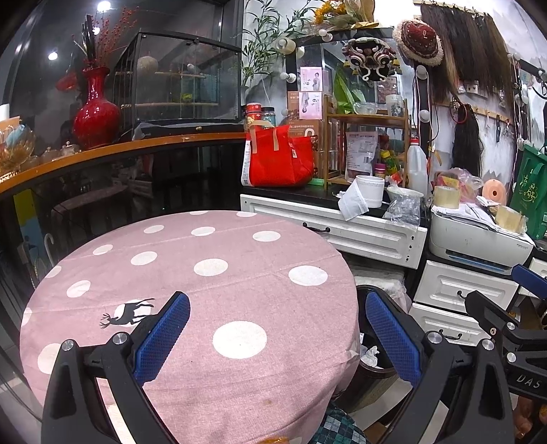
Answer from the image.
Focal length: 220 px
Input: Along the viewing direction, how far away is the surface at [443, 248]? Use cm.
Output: 53.4 centimetres
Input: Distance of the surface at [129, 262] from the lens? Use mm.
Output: 433 millimetres
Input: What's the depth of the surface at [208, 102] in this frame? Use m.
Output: 0.915 metres
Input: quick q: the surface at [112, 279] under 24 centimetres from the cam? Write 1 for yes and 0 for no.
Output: 0
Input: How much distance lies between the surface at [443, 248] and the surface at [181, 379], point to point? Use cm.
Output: 73.4 centimetres
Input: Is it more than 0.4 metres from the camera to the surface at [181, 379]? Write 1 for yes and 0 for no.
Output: 0
